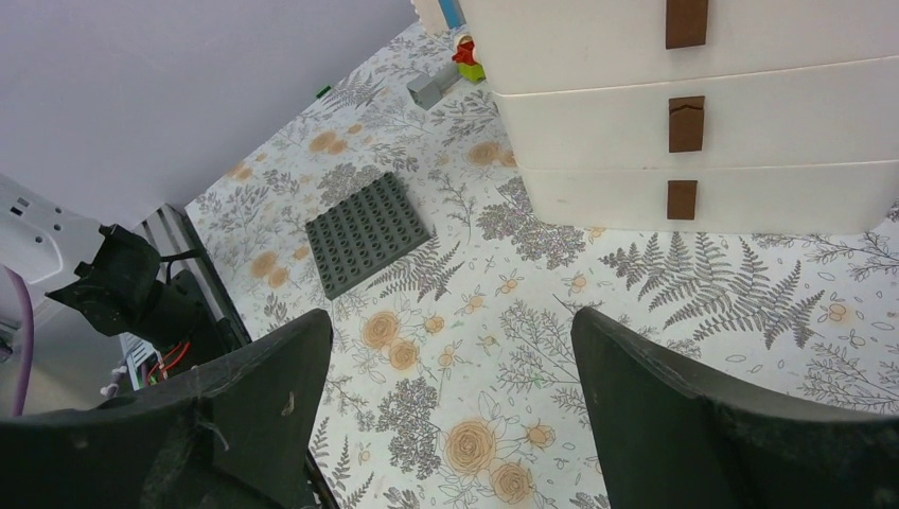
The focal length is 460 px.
Operator: Would lining up on the baseplate at pixel (367, 234) mean heading right? Yes or no?
Robot: No.
Operator: How far forward along the tool axis does the baseplate at pixel (367, 234) sit relative to the gripper's fingertips?
Robot: 272 millimeters.
